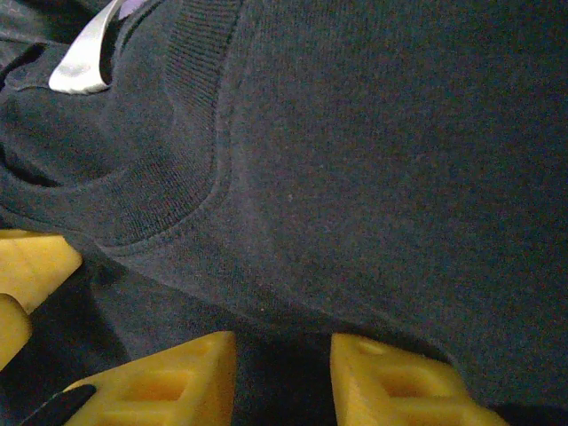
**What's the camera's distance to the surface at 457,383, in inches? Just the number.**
2.5

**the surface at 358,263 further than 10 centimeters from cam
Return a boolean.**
False

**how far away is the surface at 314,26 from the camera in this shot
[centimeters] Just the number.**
5.4

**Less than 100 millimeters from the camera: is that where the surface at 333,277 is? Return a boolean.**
True

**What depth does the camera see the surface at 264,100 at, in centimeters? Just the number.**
6.2

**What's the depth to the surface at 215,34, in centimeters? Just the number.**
6.6

